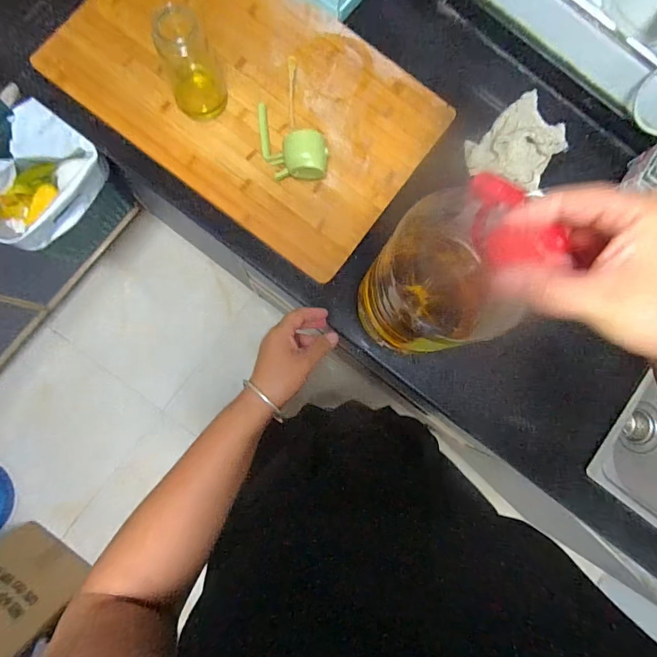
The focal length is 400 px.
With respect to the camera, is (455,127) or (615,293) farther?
(455,127)

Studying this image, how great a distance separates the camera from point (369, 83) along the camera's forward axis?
630mm

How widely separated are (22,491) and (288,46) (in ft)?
4.696

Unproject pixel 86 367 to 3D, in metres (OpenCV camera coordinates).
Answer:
(-0.771, 0.125, 1.266)

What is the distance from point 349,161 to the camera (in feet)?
2.021

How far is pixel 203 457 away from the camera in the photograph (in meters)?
0.370

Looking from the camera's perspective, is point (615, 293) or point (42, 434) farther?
point (42, 434)

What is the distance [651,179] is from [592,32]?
230 millimetres

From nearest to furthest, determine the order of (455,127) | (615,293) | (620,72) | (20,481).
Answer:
(615,293)
(620,72)
(455,127)
(20,481)

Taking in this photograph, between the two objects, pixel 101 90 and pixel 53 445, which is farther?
pixel 53 445

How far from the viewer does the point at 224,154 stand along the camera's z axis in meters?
0.605

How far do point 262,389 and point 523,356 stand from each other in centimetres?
43.4

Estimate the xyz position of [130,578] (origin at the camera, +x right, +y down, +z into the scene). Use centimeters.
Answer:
(-16.2, 20.4, 32.5)

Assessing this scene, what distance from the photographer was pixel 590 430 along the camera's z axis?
2.015 feet

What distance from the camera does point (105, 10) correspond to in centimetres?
60.4

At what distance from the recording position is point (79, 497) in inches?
48.77

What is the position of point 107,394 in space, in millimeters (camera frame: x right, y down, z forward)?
(-718, 212, 1289)

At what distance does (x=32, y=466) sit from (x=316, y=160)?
1.324 m

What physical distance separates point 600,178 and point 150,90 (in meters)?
0.759

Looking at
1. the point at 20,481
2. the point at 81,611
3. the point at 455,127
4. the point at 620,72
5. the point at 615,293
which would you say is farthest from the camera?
the point at 20,481

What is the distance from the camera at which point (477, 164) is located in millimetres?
635

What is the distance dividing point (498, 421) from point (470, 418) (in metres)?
0.044

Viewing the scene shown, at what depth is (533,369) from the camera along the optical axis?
24.55 inches
